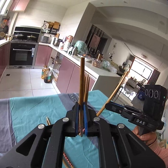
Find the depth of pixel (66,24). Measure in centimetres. 187.3 centimetres
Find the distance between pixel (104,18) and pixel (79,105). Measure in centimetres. 324.2 centimetres
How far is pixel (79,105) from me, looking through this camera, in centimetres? 11.3 centimetres
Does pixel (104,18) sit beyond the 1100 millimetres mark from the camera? Yes
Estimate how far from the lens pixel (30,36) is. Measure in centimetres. 155.3 centimetres
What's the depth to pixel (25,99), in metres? 0.281 metres
